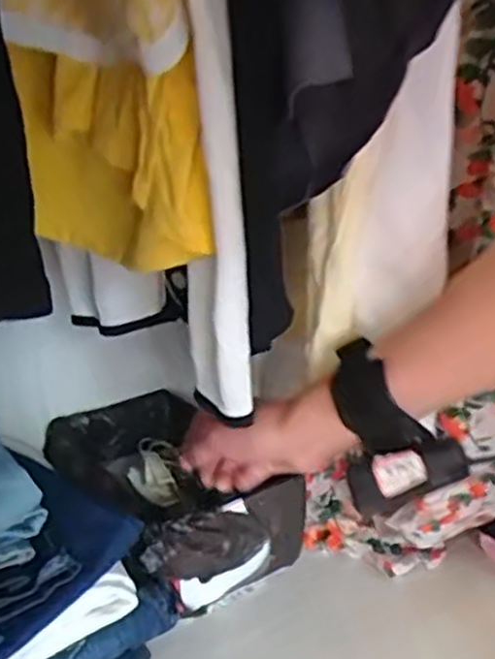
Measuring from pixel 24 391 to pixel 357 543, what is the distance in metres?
0.365

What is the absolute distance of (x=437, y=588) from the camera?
70.0 centimetres

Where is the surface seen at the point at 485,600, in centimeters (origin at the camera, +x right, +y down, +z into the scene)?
(21.9, 25.0, 67.8)

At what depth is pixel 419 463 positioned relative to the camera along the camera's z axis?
1.409 feet

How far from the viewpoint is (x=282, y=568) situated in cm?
70.8

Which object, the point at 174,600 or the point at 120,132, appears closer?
the point at 120,132

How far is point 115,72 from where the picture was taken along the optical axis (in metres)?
0.443

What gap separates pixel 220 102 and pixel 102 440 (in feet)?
1.713

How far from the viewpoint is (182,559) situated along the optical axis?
0.626 metres

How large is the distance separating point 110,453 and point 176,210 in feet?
1.580

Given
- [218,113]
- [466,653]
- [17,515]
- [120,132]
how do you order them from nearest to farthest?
[218,113]
[120,132]
[17,515]
[466,653]

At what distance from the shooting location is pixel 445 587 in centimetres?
70.1

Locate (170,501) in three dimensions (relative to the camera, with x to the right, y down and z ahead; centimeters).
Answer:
(-7.5, 16.8, 72.9)

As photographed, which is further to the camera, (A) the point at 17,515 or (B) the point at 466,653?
(B) the point at 466,653

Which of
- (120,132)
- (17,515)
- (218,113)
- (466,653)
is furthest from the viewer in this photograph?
(466,653)

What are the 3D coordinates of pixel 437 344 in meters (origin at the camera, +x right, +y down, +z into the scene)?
(0.103, 0.009, 0.415)

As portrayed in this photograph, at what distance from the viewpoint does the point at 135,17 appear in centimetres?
34.6

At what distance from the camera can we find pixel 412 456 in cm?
43.2

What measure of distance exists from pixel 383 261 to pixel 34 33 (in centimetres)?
23.3

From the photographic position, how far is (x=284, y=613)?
0.687 m

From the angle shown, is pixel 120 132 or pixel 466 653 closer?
pixel 120 132

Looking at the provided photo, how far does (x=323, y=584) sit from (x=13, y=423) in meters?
0.346

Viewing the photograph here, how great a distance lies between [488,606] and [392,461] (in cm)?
32.4
